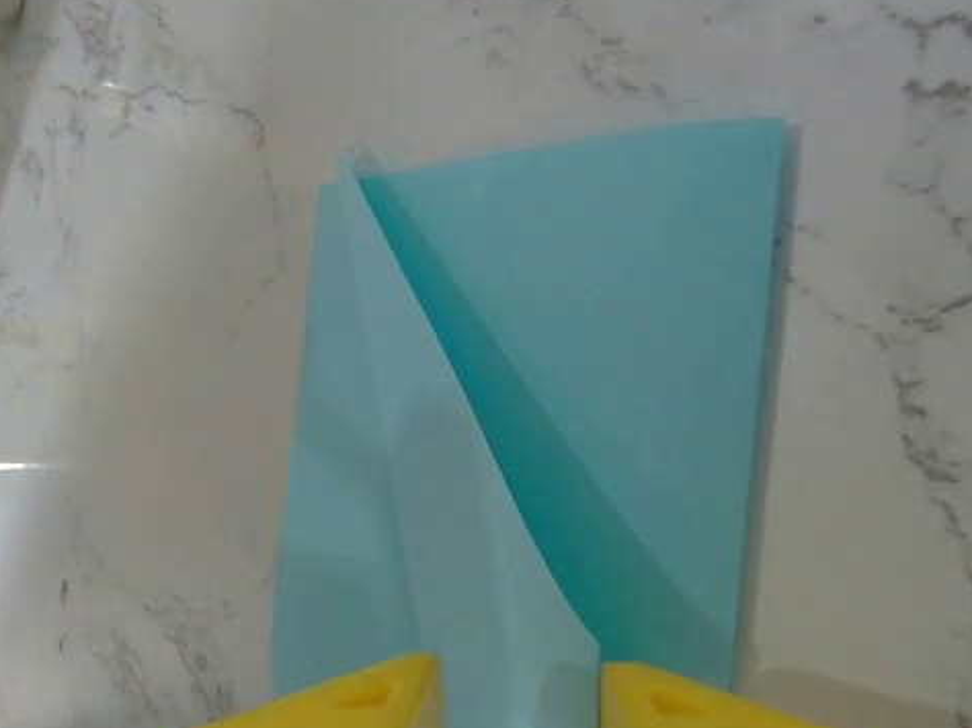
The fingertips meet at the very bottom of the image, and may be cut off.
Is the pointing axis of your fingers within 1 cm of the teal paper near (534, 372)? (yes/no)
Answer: No.
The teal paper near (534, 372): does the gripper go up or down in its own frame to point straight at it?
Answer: Up.
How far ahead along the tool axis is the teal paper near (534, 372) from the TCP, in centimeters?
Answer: 4.3 cm.
